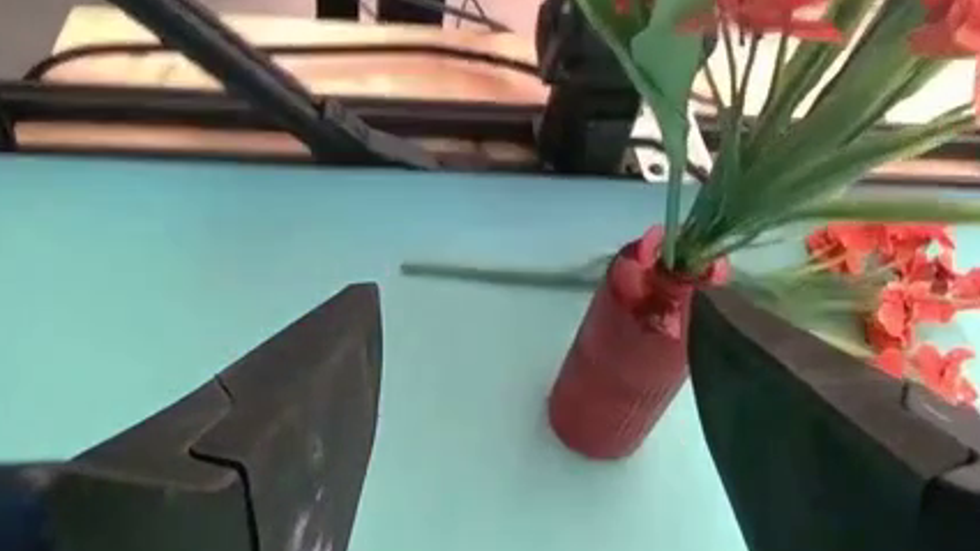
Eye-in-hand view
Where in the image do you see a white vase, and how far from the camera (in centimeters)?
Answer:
I don't see any white vase in this image.
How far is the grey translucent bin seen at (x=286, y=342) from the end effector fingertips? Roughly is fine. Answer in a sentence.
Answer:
I can't tell, because I don't see any grey translucent bin.
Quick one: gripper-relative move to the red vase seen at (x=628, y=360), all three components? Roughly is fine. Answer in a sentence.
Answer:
To land the fingertips on the red vase seen at (x=628, y=360), translate the gripper 5 centimeters to the right, 12 centimeters down and 17 centimeters forward.
